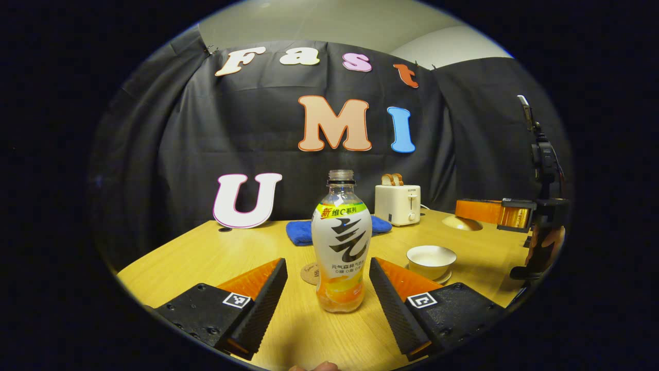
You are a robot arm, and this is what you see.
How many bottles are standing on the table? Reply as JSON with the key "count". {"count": 1}
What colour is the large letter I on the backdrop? The letter I is blue.
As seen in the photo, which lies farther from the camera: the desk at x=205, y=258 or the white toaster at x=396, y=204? Of the two, the desk at x=205, y=258 and the white toaster at x=396, y=204, the farther is the white toaster.
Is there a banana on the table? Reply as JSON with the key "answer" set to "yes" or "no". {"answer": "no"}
